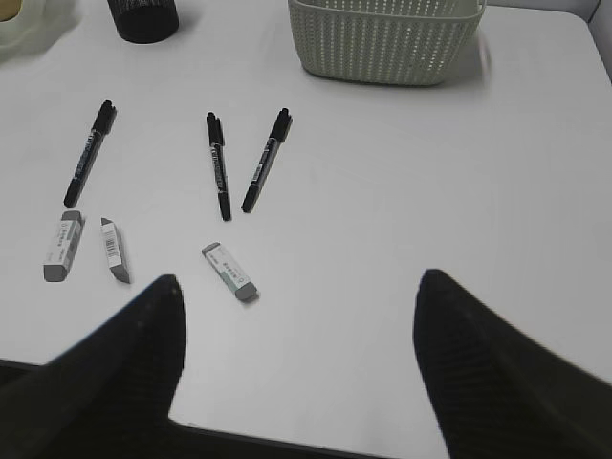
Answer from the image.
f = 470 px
Query: Roughly how much farther back than pixel (x=466, y=213) is pixel (x=530, y=100), in cm? A rough figure will do. Tell me briefly.
Result: About 9 cm further away.
Query: Please report the distance between the lens and pixel (x=135, y=218). Give it in cm. A rough figure will do. Answer in a sentence.
Result: Pixel (x=135, y=218) sits about 41 cm away.
Query: Give me the depth of pixel (x=96, y=37). Give it in cm. A rough figure will do. Tell me briefly.
Result: About 58 cm.
Query: Camera-to-pixel (x=111, y=217) range, in cm? A rough figure will do. Answer in a sentence.
Result: It's 41 cm away.
Query: What's the distance to pixel (x=140, y=58) from the camera position, in cm? A rough figure will do. Tell me briefly.
Result: Depth: 55 cm.
Query: Depth estimate for pixel (x=19, y=323), please. Give it in cm. A rough figure will do. Tell me briefly.
Result: Approximately 35 cm.
Query: Tell me the distance between pixel (x=466, y=213) and pixel (x=140, y=58). Give it in cm. A rough figure will do. Tell me briefly.
Result: Just about 41 cm.
